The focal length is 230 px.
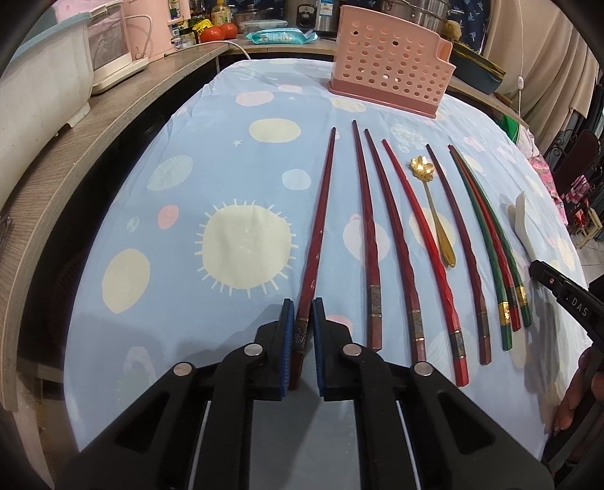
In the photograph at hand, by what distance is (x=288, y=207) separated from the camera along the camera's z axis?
0.165 meters

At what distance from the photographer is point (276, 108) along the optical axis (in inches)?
9.50

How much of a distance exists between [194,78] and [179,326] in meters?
0.433

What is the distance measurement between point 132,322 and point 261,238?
104 mm

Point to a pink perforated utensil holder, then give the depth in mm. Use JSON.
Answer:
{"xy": [392, 63], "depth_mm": 233}

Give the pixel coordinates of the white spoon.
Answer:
[521, 222]

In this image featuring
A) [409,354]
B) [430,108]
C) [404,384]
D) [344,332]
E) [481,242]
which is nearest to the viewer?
[404,384]

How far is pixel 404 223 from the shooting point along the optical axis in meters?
0.167

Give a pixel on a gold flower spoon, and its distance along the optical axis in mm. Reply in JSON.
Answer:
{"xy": [433, 203], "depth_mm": 183}

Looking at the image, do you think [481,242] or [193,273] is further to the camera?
[481,242]

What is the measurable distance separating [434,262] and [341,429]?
127 millimetres

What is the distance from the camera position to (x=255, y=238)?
14.9 centimetres

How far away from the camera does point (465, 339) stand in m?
0.121

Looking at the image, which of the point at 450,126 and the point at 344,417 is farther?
the point at 450,126

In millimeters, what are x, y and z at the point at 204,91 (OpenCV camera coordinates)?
(-151, -236, 275)

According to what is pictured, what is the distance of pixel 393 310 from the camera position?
5.18 inches

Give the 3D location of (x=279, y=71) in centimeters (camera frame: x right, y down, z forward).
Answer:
(-4.1, -30.8, 32.7)

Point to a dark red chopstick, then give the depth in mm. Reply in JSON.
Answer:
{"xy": [319, 222], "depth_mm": 160}

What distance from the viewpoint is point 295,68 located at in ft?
1.131

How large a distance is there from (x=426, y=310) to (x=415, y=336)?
0.021m

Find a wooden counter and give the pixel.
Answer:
(76,150)

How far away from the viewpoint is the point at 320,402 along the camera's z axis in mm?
102
